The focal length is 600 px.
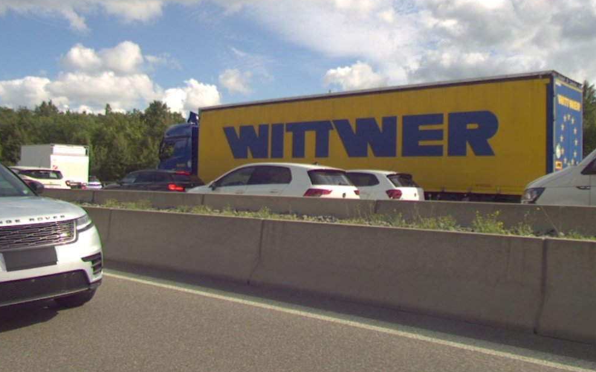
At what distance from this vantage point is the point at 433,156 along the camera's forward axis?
56.6 ft

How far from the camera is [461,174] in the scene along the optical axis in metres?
16.6

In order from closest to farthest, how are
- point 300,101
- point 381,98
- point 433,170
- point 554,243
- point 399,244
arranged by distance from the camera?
point 554,243
point 399,244
point 433,170
point 381,98
point 300,101

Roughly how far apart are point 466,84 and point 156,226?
422 inches

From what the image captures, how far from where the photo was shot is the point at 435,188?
17.0m

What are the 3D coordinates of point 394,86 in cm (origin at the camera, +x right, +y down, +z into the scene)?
(286, -290, 1785)

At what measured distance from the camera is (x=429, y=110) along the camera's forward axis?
1733cm

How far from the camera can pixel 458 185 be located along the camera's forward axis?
16.7 meters

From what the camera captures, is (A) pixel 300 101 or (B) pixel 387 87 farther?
(A) pixel 300 101

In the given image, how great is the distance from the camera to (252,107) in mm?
21820

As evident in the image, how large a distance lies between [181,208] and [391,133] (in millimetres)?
9173

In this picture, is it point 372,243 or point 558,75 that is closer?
point 372,243

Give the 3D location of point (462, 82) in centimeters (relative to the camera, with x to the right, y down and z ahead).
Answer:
(455, -279, 1666)

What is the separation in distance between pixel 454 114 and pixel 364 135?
300 centimetres

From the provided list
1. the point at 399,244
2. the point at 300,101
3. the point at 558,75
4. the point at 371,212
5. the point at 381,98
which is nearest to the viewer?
the point at 399,244

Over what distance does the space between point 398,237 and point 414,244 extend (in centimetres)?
20

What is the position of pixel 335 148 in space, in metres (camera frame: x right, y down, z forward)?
(1.19, -1.20, 19.48)

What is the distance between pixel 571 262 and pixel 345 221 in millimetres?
2621

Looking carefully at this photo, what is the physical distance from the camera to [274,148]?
834 inches

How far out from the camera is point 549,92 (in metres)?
15.1

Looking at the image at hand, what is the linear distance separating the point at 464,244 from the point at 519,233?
0.52 m

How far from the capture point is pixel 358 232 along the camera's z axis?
264 inches

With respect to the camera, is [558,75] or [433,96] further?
[433,96]
